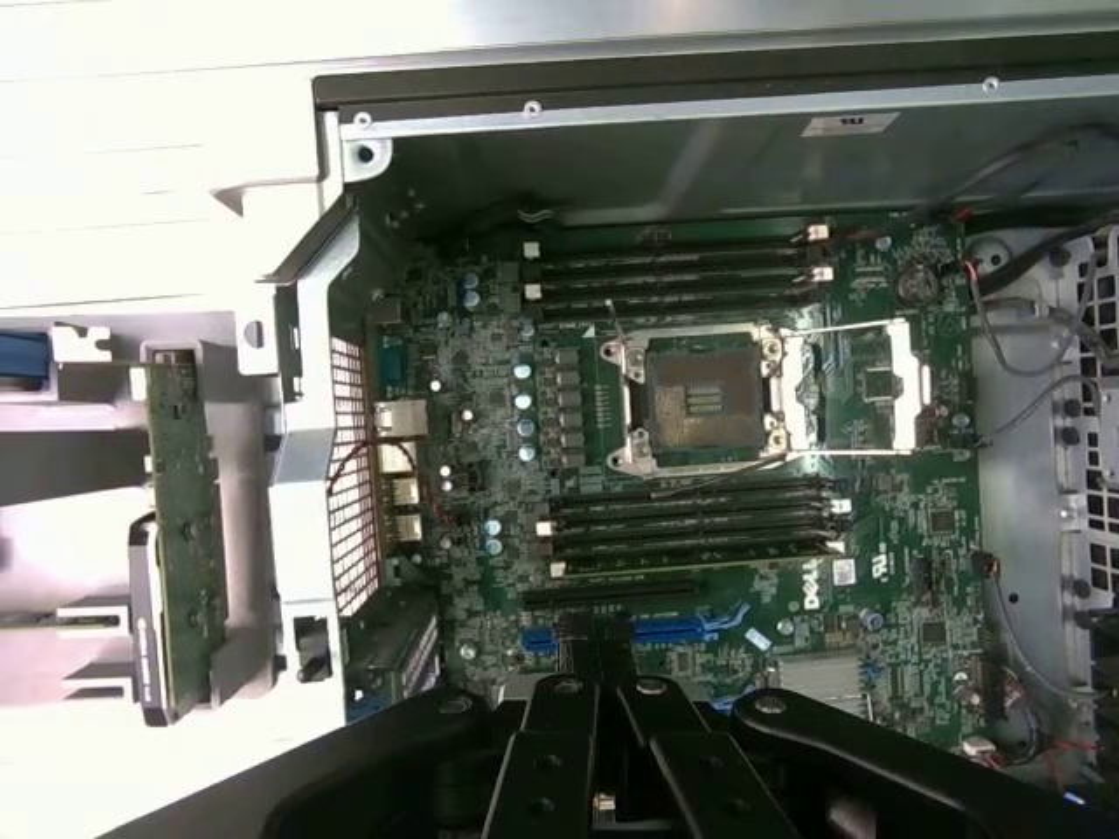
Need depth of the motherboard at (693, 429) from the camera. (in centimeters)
35.0
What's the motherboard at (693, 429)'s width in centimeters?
30.0
